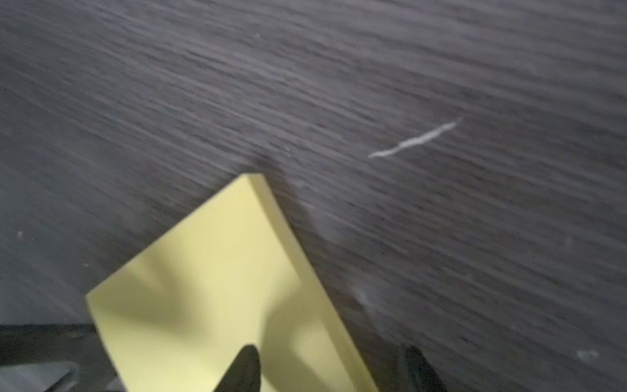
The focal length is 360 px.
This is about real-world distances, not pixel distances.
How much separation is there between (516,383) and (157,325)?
10.1cm

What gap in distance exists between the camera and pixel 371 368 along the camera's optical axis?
104 mm

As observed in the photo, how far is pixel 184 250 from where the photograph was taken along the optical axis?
0.358ft

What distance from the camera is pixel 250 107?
0.350 feet

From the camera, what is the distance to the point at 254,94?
0.346ft

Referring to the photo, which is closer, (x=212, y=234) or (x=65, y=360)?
(x=212, y=234)

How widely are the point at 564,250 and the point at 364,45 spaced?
6.8cm

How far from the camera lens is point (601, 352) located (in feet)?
0.269

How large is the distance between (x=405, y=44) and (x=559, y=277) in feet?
0.211

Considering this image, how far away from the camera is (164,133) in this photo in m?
0.120

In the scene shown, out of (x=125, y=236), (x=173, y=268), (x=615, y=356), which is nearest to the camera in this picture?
(x=615, y=356)

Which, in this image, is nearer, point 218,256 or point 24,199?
point 218,256

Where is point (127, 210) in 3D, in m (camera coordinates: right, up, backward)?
(-0.064, -0.004, -0.130)

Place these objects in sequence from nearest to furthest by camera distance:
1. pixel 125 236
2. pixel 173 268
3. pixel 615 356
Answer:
pixel 615 356, pixel 173 268, pixel 125 236

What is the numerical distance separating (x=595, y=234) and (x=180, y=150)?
0.383ft

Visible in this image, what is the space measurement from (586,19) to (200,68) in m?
0.104

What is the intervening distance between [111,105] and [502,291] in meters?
0.133

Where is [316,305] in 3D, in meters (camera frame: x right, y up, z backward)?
(0.001, -0.027, -0.098)

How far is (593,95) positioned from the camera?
75mm

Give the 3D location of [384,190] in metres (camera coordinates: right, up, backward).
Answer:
(0.019, 0.002, -0.096)

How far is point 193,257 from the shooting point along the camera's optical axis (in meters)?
0.108

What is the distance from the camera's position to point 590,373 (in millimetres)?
84
